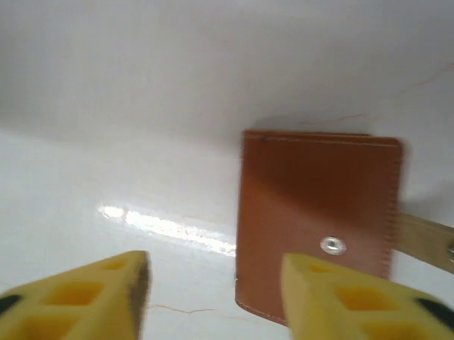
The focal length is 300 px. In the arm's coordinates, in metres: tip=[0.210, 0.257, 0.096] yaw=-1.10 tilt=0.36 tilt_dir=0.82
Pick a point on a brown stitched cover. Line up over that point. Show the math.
Brown stitched cover: pixel (313, 186)
Spot straight below the gripper: (234, 196)
Error right in the image ≈ 0.040 m
Error up in the image ≈ 0.014 m
Image right, in the arm's axes = (cos(yaw), sin(yaw)) = (cos(-1.10), sin(-1.10)) = (0.454, -0.891)
Image up, in the arm's axes = (-sin(yaw), cos(yaw)) = (0.891, 0.454)
Move = error right × image right + error up × image up = 0.040 × (0.454, -0.891) + 0.014 × (0.891, 0.454) = (0.031, -0.029) m
Target = tip + move = (0.210, 0.257) + (0.031, -0.029) = (0.241, 0.228) m
Length of the move = √(0.031² + (-0.029)²) = 0.042 m
Lined up to begin with (within 0.02 m)? 0.042 ≥ 0.02, so no
